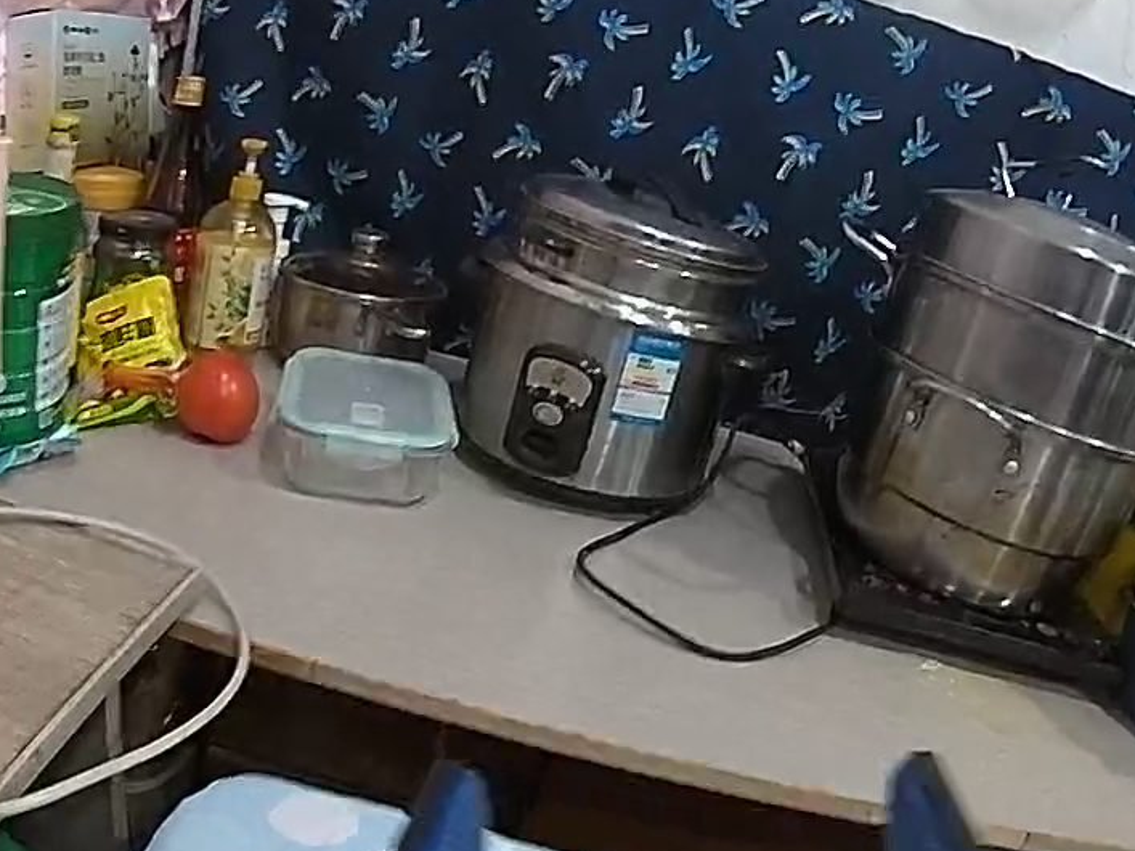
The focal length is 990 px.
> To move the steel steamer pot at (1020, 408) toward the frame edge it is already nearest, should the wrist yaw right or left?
Left.
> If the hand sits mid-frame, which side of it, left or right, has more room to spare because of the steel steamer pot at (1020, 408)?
Left.
